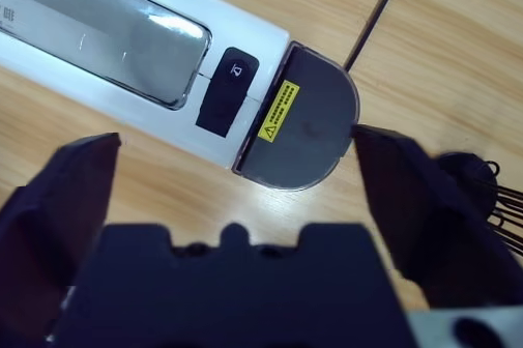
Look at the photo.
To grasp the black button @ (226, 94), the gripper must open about 2 centimetres.
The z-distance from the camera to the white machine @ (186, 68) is 17 centimetres.
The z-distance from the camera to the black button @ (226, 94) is 17 centimetres.
